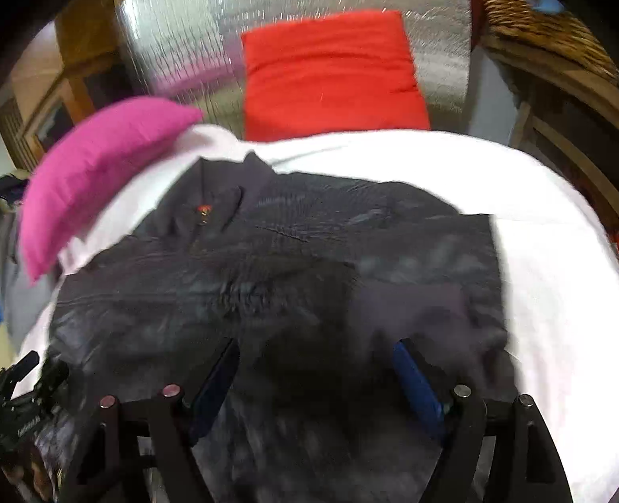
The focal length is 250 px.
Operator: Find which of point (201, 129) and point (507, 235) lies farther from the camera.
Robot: point (201, 129)
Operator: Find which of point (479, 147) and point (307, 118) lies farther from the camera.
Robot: point (307, 118)
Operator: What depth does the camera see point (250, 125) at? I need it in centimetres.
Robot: 47.4 centimetres
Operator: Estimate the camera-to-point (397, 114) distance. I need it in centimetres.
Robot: 42.9 centimetres
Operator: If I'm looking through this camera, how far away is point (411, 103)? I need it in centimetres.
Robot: 42.7 centimetres
